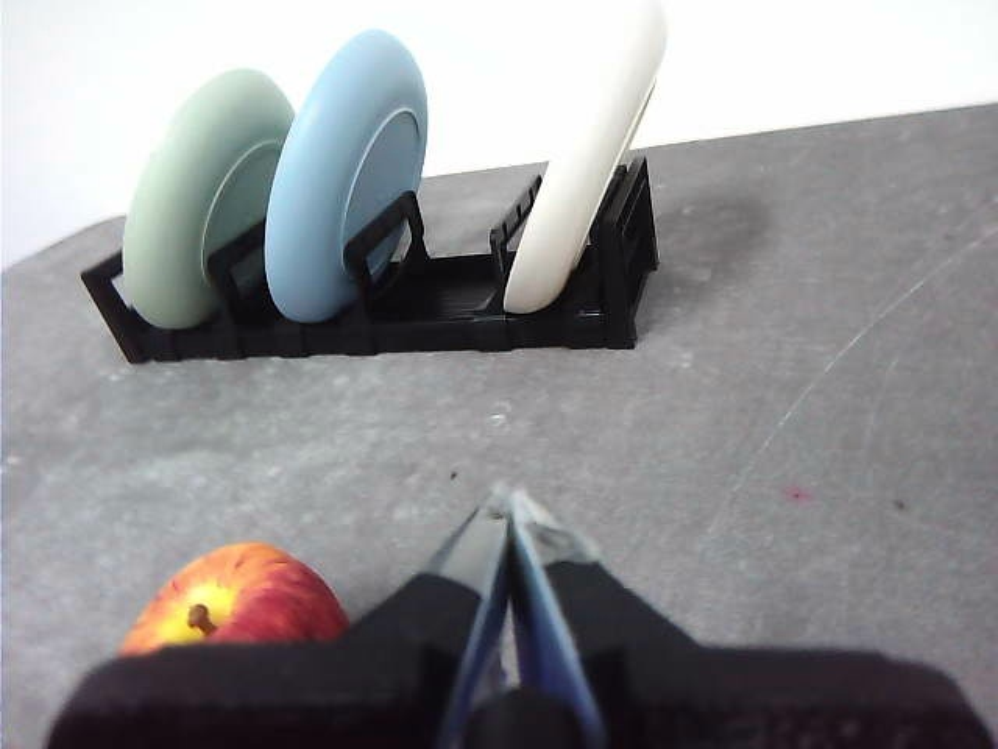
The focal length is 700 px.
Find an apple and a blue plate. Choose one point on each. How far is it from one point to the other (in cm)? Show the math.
Apple: pixel (247, 592), depth ~ 22.2 cm
Blue plate: pixel (354, 147), depth ~ 40.3 cm
Difference across the image ~ 19.8 cm
Depth difference = 40.3 - 22.2 = 18.1 cm
Distance = sqrt(difference across the image**2 + depth difference**2) = sqrt(19.8**2 + 18.1**2) = 26.8 cm
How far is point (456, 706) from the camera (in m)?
0.076
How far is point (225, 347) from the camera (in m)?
0.520
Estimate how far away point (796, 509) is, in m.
0.286
